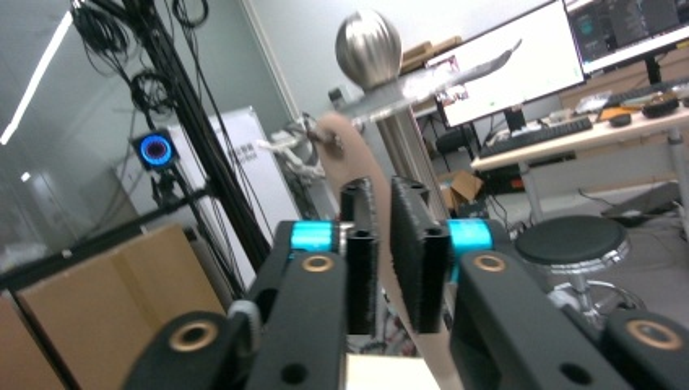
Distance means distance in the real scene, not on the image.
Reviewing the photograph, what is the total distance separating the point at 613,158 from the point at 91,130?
10.414ft

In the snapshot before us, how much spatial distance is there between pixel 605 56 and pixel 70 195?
3.117 m

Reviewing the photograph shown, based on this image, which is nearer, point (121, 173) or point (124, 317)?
point (124, 317)

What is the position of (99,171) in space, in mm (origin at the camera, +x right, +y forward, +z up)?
(-1749, 2503, 160)

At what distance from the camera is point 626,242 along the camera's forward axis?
3.281ft

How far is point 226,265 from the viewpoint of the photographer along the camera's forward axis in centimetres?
140.6

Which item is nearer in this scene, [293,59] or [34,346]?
[34,346]

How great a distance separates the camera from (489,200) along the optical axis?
8.762 feet

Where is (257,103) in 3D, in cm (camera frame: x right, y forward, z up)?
(-85.1, 343.7, 88.3)

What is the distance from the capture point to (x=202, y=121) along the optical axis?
1.454 m

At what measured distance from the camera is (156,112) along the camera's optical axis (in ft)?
4.406

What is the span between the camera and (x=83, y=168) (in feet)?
7.996

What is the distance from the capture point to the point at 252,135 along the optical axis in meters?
2.450

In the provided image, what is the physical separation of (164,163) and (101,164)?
1.693m

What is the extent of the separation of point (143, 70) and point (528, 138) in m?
1.524

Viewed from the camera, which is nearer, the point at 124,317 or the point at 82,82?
the point at 124,317

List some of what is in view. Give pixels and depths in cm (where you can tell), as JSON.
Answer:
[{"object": "utensil stand", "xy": [369, 41], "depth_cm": 16.0}, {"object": "turner", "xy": [363, 174]}]

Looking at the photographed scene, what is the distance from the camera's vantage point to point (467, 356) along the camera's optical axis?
0.072m
